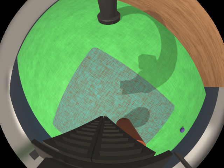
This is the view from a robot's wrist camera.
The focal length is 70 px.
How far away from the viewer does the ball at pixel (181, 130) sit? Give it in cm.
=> around 18.7 cm
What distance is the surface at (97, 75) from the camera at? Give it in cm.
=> around 21.3 cm
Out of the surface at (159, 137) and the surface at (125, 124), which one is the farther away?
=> the surface at (159, 137)
